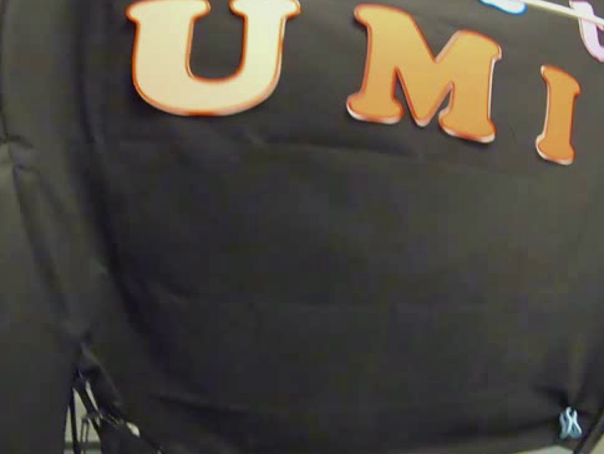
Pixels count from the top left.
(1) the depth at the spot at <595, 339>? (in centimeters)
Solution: 88.9 centimeters
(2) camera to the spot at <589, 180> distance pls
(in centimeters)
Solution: 81.5 centimeters
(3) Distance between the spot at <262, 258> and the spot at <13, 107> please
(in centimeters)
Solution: 61.6 centimeters
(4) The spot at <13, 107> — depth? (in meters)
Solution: 0.592 meters
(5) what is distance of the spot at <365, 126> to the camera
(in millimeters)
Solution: 745 millimeters
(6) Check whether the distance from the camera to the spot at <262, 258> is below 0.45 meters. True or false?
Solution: false
